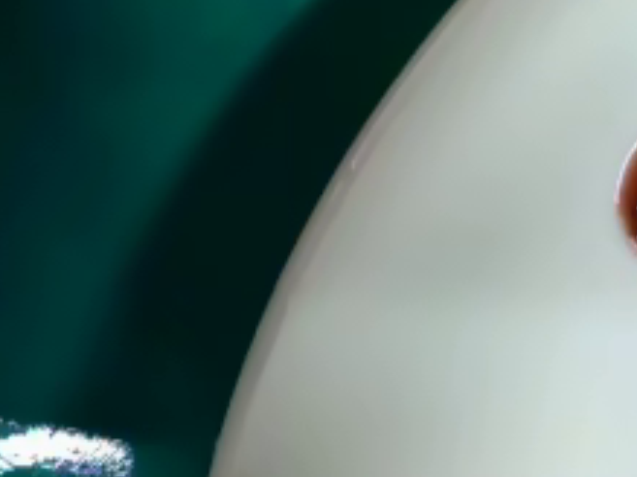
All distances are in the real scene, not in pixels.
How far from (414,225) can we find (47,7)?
0.144 ft

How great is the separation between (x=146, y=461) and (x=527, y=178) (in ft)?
0.17

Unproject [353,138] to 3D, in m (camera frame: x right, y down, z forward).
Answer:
(0.003, -0.011, 0.103)

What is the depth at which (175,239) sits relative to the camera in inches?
3.96

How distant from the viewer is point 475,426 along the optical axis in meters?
0.11

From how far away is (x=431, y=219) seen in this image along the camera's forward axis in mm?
104

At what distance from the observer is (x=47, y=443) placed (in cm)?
10.4

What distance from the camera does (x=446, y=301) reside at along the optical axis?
4.17 inches

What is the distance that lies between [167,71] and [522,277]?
4.5 cm

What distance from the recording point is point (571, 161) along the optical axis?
106mm

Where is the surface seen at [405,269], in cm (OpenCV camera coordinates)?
(0.9, 0.3, 10.4)

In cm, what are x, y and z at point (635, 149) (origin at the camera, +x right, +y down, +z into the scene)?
(3.4, -1.0, 10.8)

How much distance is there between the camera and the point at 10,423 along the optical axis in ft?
0.34

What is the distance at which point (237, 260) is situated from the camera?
103 mm

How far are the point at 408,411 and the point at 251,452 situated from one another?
0.02m

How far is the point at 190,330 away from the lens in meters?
0.10
